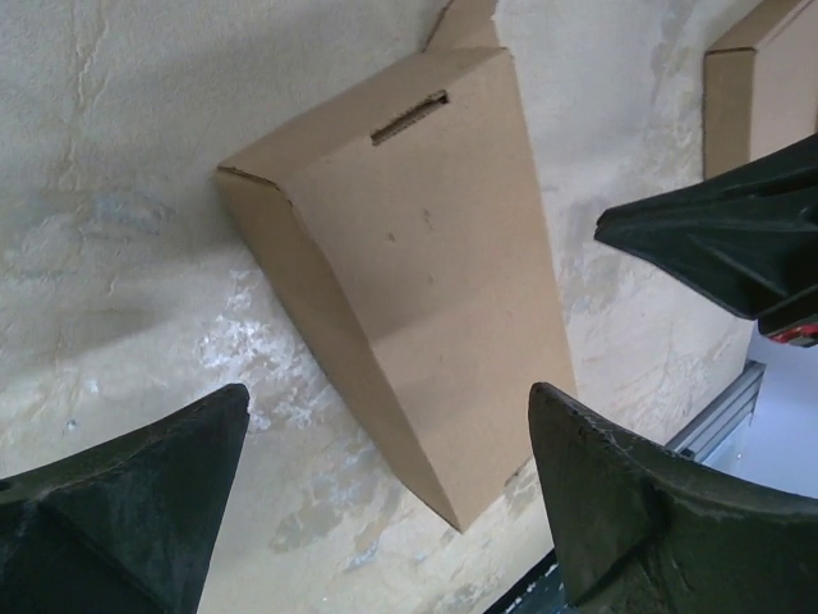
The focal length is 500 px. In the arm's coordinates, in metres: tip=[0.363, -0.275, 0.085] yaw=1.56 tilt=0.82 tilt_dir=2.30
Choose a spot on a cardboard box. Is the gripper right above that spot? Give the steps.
Cardboard box: at (387, 210)
Spot straight below the gripper: (285, 330)
Gap right in the image ≈ 0.010 m
Gap up in the image ≈ 0.052 m
Image right, in the arm's axes = (cos(yaw), sin(yaw)) = (cos(1.56), sin(1.56)) = (0.011, 1.000)
Image up, in the arm's axes = (-sin(yaw), cos(yaw)) = (-1.000, 0.011)
Move = gap right * image right + gap up * image up = 0.010 * (0.011, 1.000) + 0.052 * (-1.000, 0.011) = (-0.052, 0.011) m
New position = tip + move = (0.363, -0.275) + (-0.052, 0.011) = (0.311, -0.264) m
Distance to move = sqrt((-0.052)^2 + 0.011^2) = 0.053 m
Lined up (within 0.02 m)? 0.053 >= 0.02, so no
